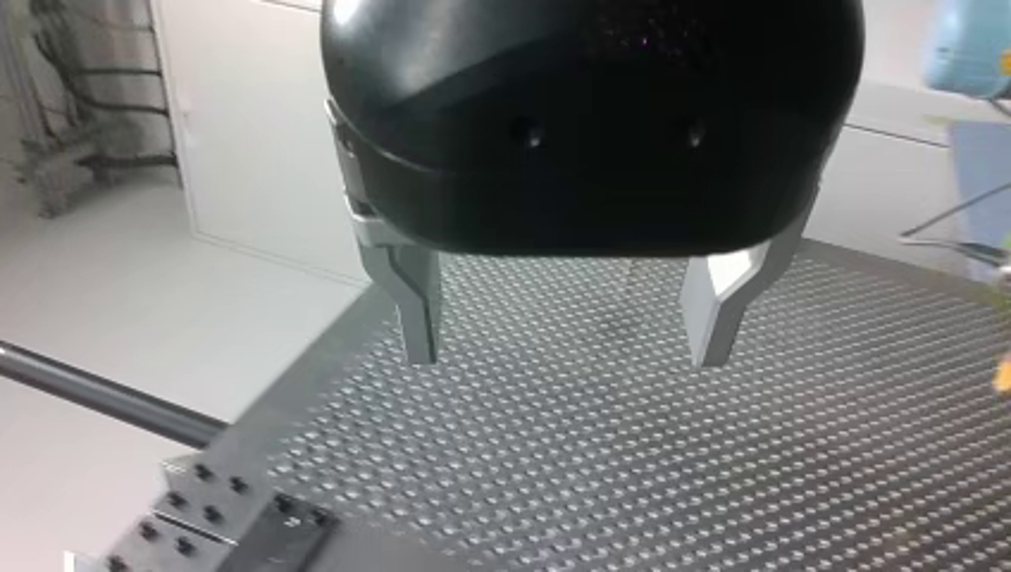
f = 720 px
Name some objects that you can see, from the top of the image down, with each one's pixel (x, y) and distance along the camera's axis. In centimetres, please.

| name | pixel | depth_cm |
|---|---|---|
| white cabinet | [246, 77] | 185.9 |
| white cabinet | [876, 187] | 153.3 |
| black metal pole | [182, 425] | 63.2 |

